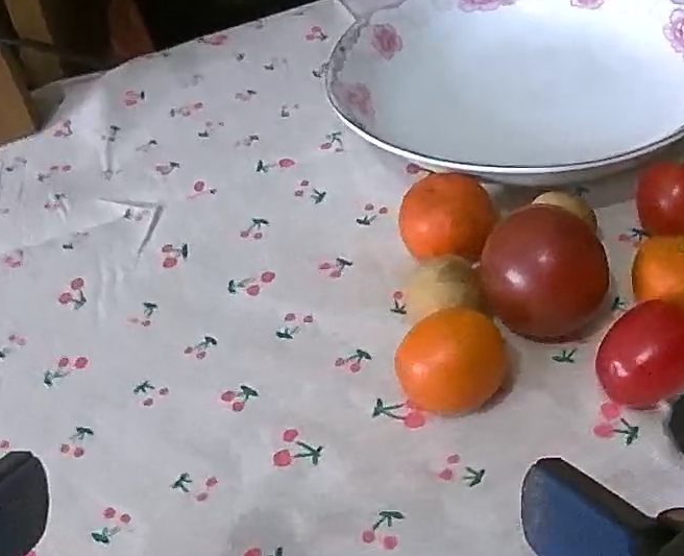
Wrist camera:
The depth at the spot at (589, 281) is 23.8 cm.
The distance between the lens and the spot at (253, 232) is 32.6 cm.
The depth of the spot at (180, 221) is 33.8 cm.
From the lens, the spot at (23, 315) is about 31.1 cm away.
The image puts the spot at (389, 203) at a depth of 32.4 cm.
Between the spot at (42, 69) and the spot at (51, 194), the one lying at greater depth is the spot at (42, 69).
The estimated distance from the spot at (253, 232) to the spot at (589, 281) is 14.7 cm.
